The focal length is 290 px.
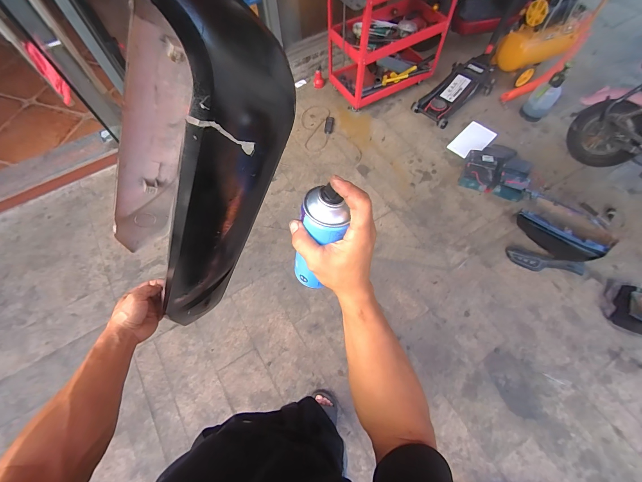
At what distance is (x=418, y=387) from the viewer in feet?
1.183

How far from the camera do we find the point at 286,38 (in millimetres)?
1875

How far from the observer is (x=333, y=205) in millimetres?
311

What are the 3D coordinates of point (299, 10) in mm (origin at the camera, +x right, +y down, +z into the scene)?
(-131, -1392, 1758)

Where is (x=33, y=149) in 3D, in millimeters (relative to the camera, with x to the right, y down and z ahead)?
(-1738, -551, 1757)

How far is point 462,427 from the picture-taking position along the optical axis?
1156 mm

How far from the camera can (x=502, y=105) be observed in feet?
5.692

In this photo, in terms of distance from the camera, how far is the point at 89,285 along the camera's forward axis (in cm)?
145.7

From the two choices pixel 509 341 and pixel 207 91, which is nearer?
pixel 207 91

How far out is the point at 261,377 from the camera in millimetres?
1262

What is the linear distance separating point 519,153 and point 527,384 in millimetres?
1199

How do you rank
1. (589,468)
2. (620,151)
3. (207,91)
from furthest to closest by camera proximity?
1. (620,151)
2. (589,468)
3. (207,91)

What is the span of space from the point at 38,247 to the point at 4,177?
478 mm

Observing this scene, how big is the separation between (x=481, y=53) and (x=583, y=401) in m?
1.920

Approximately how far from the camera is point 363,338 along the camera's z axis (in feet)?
1.134

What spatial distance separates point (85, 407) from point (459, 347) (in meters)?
1.308

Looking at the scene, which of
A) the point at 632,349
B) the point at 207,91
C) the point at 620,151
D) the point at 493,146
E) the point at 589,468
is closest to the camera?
the point at 207,91

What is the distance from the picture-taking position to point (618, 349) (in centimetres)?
120.9

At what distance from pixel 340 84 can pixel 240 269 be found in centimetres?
134.6

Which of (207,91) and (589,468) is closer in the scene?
(207,91)

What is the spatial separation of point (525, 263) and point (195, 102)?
1.557 m

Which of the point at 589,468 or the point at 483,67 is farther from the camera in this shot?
the point at 483,67

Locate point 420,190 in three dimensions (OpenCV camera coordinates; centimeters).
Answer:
(55.0, -27.8, 161.0)
